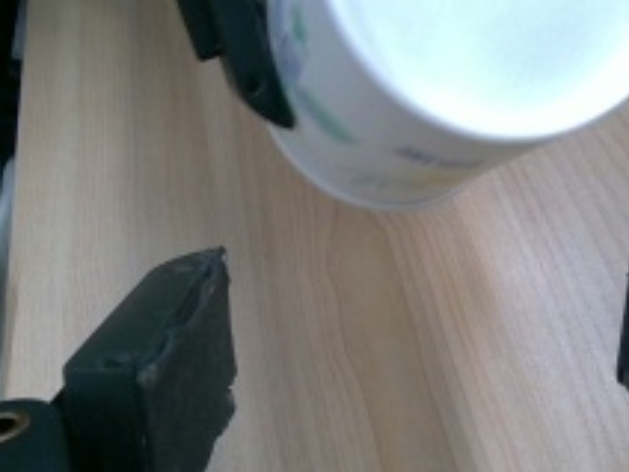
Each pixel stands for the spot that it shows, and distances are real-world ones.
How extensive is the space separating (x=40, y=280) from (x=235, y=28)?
14.9 cm

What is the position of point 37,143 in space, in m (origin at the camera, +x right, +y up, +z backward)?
(-0.113, 0.038, -0.279)

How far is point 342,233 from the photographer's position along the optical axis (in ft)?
0.738

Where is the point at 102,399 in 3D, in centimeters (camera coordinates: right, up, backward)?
(-2.1, -1.7, -6.8)

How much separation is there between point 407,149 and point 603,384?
0.360ft

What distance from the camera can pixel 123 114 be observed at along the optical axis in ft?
0.911

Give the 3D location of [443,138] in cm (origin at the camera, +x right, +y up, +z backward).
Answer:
(2.1, 1.6, -10.5)

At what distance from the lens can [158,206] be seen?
248mm

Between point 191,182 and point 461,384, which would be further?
point 191,182

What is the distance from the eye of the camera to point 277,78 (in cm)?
13.4

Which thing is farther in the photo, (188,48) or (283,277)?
(188,48)

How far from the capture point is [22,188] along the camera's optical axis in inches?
10.51

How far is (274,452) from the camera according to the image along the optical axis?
0.190m

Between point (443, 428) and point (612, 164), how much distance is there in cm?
11.0

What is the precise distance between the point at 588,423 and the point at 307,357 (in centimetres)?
8.6

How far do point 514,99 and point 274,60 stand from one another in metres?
0.054

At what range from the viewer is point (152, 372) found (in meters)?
0.068

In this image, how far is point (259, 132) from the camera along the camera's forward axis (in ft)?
0.845

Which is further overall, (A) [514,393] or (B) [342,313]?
(B) [342,313]

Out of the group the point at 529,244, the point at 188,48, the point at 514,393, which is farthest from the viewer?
the point at 188,48

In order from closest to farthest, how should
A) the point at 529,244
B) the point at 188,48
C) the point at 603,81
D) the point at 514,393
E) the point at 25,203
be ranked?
1. the point at 603,81
2. the point at 514,393
3. the point at 529,244
4. the point at 25,203
5. the point at 188,48

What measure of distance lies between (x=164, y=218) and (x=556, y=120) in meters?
0.172

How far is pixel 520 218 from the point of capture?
21.3 centimetres
